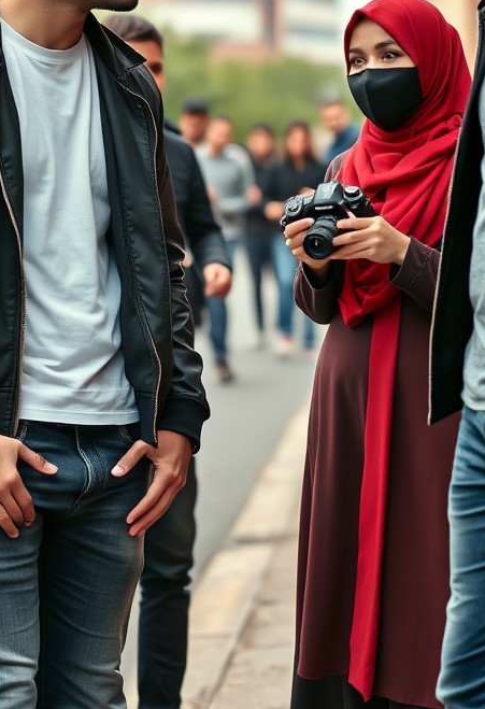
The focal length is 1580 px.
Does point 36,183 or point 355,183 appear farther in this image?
point 355,183

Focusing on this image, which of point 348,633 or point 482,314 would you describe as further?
point 348,633

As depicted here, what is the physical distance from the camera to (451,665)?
289cm

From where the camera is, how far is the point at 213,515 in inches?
356

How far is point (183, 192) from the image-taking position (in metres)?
5.58

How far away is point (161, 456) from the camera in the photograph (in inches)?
126

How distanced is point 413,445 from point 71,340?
90cm

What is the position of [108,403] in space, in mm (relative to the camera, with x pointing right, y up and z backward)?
(-260, -95, -3090)

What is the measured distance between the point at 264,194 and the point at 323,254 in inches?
526

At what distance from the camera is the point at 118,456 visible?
3131mm

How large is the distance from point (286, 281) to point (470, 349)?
13.4 m

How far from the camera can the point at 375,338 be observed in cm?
361

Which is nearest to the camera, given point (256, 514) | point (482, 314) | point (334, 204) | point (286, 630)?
point (482, 314)

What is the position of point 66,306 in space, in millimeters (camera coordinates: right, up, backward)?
(-338, 93, -3049)

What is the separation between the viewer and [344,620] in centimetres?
371

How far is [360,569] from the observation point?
3611mm

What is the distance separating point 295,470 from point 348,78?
6.67m

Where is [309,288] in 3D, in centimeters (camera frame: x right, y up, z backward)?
(16, 15, -371)

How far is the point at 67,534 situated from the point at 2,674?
1.02ft

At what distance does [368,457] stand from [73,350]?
33.4 inches

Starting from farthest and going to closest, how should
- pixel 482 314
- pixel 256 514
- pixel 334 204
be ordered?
pixel 256 514
pixel 334 204
pixel 482 314

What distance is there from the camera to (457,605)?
2.91m
